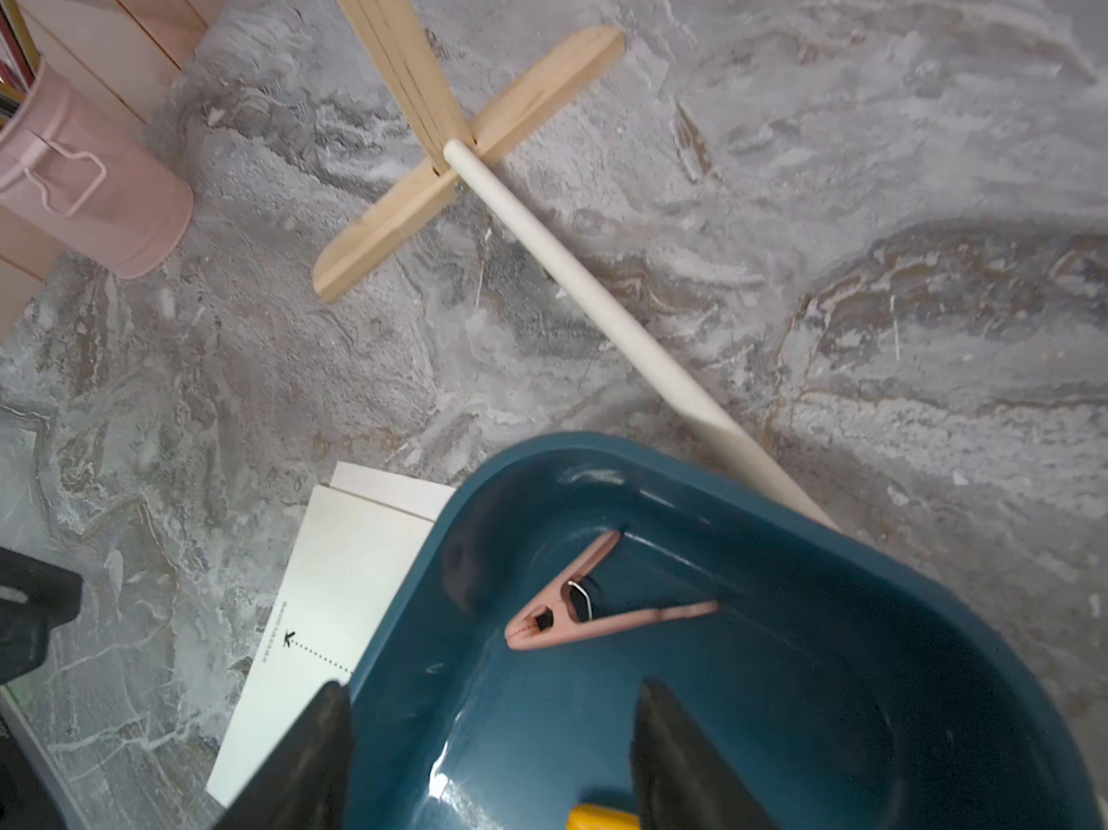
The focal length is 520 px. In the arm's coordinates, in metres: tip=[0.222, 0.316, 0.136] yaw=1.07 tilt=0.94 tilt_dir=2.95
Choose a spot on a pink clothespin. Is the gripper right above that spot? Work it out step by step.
Pink clothespin: pixel (585, 607)
Spot straight below the gripper: (617, 686)
Offset right in the image ≈ -0.010 m
Offset up in the image ≈ 0.026 m
Image right, in the arm's axes = (cos(yaw), sin(yaw)) = (cos(1.07), sin(1.07)) = (0.480, 0.877)
Image up, in the arm's axes = (-sin(yaw), cos(yaw)) = (-0.877, 0.480)
Move = offset right × image right + offset up × image up = -0.010 × (0.480, 0.877) + 0.026 × (-0.877, 0.480) = (-0.028, 0.004) m
Goal = tip + move = (0.222, 0.316) + (-0.028, 0.004) = (0.194, 0.320) m
Length of the move = √((-0.028)² + 0.004²) = 0.028 m
Lined up (within 0.02 m)? 0.028 ≥ 0.02, so no
